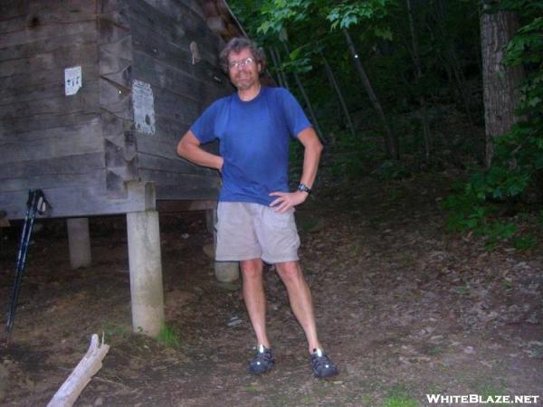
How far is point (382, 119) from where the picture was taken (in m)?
11.4

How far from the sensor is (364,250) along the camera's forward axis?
7457 millimetres

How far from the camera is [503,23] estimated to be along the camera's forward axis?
22.8 ft

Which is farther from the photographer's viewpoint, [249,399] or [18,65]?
[18,65]

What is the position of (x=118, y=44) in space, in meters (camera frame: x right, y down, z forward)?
(-1.25, -1.29, 4.72)

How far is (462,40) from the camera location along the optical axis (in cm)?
1417

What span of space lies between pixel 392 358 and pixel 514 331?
3.76 ft

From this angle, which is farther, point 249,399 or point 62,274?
point 62,274

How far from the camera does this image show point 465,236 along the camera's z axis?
22.5 ft

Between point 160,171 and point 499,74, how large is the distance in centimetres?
430

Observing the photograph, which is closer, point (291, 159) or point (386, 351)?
point (386, 351)

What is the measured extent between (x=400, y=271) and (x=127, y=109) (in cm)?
356

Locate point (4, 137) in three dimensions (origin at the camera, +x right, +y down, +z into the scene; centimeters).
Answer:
(-238, -59, 519)

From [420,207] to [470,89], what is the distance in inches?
285

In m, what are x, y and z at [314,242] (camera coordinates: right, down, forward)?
(0.59, 0.54, 8.05)

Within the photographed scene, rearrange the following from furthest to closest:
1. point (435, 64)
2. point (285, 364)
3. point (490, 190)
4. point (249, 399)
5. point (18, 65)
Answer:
point (435, 64)
point (490, 190)
point (18, 65)
point (285, 364)
point (249, 399)

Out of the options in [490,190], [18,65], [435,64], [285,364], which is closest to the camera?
[285,364]

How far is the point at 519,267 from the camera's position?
19.1 feet

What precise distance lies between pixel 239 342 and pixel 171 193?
1.54 metres

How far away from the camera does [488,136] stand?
7.23m

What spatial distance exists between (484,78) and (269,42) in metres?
3.39

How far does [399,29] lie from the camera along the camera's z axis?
11.0 m

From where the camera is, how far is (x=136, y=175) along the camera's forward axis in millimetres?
4812
